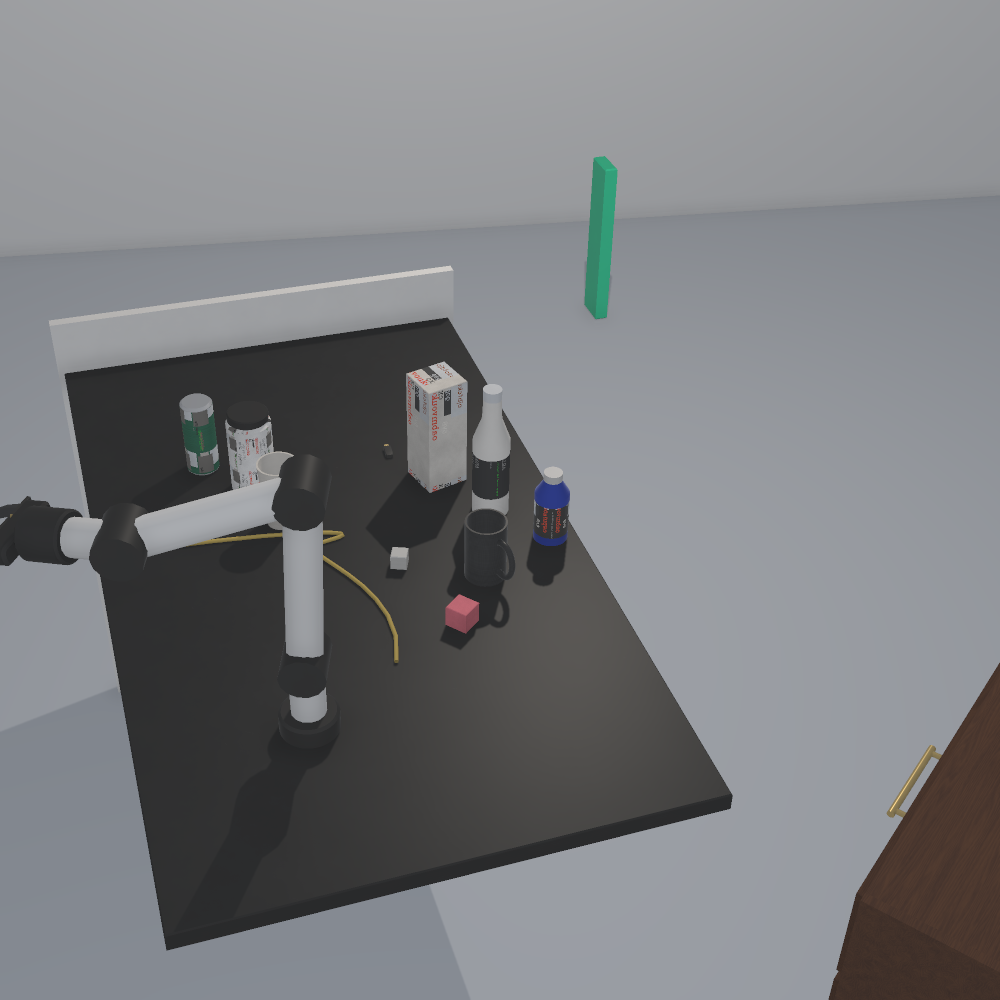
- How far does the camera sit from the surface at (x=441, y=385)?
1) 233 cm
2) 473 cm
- 1)
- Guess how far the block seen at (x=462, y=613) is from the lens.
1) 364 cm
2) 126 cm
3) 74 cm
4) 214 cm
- 4)
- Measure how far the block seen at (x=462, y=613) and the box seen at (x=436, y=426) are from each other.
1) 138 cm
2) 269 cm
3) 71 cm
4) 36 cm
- 4)
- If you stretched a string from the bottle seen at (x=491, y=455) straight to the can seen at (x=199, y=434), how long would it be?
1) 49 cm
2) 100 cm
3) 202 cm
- 1)
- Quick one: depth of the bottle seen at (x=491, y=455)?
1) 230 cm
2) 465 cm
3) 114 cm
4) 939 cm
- 1)
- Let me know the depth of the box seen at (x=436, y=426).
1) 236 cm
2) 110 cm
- 1)
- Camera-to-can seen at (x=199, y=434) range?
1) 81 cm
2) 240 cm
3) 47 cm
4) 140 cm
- 2)
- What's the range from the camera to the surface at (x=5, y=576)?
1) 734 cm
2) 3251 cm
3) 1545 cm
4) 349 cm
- 4)
